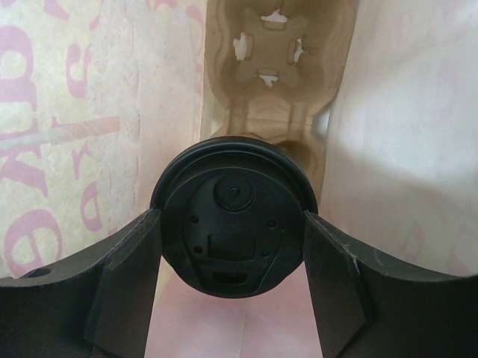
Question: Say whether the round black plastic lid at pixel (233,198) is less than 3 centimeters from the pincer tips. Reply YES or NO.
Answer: YES

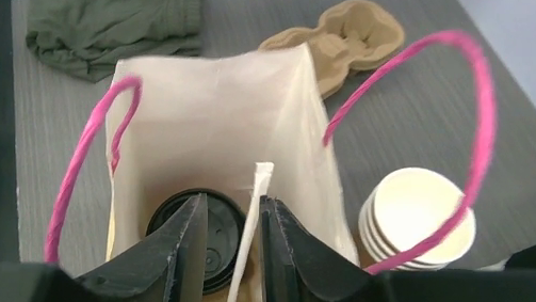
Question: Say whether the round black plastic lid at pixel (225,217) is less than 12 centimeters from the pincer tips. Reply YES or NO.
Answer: NO

